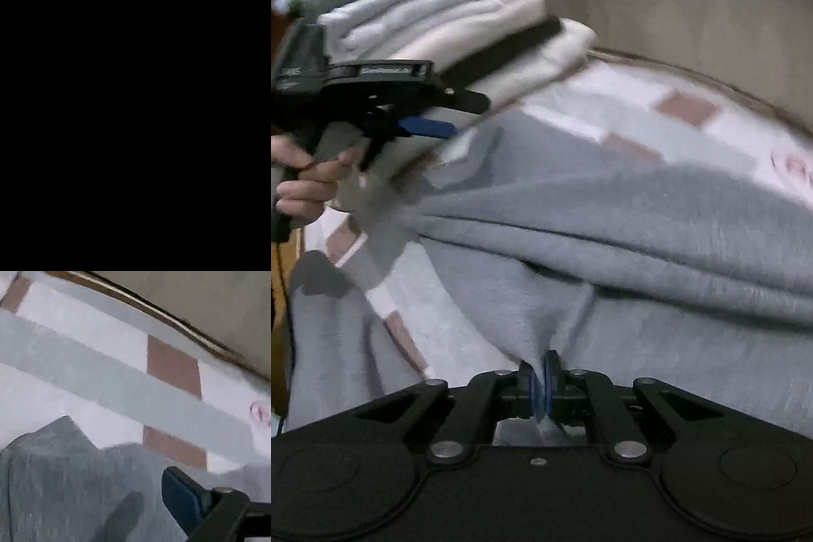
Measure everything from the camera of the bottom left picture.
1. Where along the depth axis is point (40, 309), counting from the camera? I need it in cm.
Approximately 30.4 cm.
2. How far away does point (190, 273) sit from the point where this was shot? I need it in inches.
Approximately 15.3 in.
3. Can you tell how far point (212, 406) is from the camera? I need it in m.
Approximately 0.355 m.
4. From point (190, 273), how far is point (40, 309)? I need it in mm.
Approximately 191 mm.
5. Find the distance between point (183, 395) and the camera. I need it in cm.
Approximately 33.7 cm.
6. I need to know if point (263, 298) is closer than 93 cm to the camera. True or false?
True.
